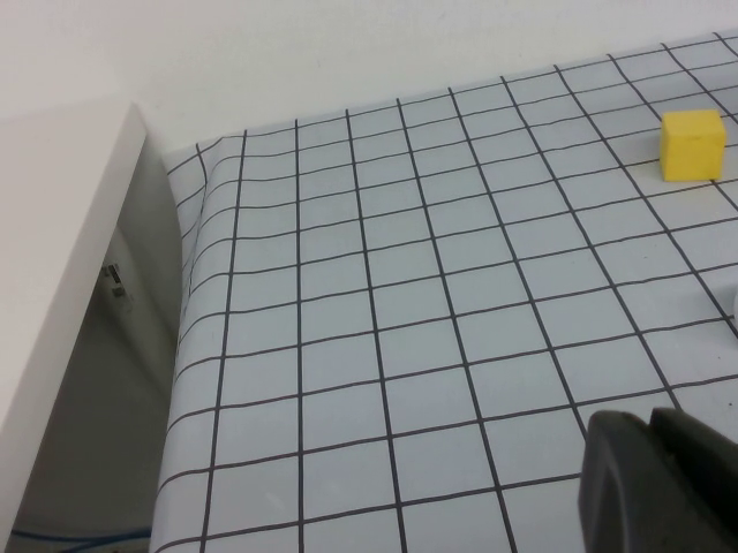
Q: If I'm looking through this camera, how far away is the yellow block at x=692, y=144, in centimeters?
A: about 49 cm
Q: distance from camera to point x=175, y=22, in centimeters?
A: about 62 cm
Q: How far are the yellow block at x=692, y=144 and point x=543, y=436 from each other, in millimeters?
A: about 249 mm
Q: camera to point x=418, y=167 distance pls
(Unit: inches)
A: about 23 in
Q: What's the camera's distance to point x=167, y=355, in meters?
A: about 0.79 m
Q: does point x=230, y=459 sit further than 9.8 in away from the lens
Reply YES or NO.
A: YES
